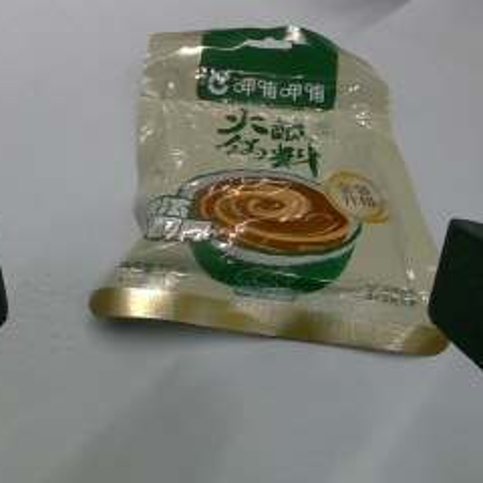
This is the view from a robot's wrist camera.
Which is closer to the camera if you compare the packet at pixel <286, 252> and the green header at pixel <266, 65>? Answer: Looks like the packet.
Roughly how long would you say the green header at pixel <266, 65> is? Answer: Roughly 71mm at its longest.
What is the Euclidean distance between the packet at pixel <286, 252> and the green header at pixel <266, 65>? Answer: Roughly 123mm.
